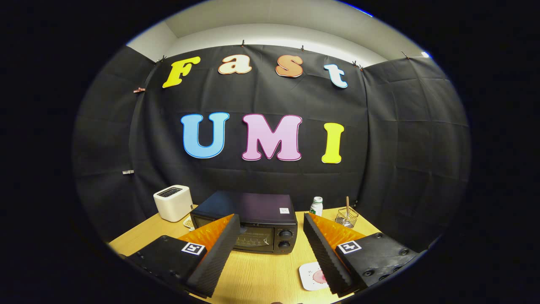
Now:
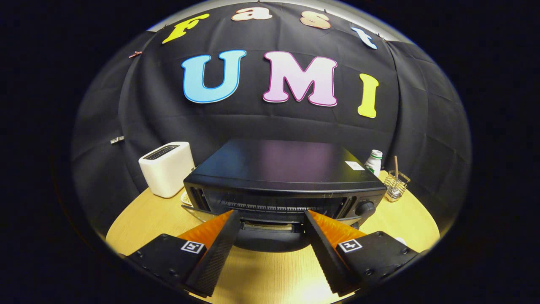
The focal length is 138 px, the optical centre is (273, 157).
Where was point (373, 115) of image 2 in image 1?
[337, 160]
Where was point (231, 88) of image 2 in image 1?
[219, 148]
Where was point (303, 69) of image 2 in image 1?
[273, 130]
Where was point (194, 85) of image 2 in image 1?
[191, 142]
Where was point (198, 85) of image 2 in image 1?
[194, 142]
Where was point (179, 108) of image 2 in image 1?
[181, 158]
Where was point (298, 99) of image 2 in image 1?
[269, 157]
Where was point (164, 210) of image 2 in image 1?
[170, 230]
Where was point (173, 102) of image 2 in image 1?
[175, 152]
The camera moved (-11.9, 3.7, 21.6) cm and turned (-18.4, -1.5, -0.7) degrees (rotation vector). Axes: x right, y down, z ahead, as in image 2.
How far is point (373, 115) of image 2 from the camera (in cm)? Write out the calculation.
Same point in image 1: (337, 160)
Lens distortion: too large to triangulate
Estimated depth ≈ 64.2 cm
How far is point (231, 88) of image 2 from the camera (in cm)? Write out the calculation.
Same point in image 1: (219, 148)
Lens distortion: too large to triangulate
Estimated depth ≈ 52.8 cm
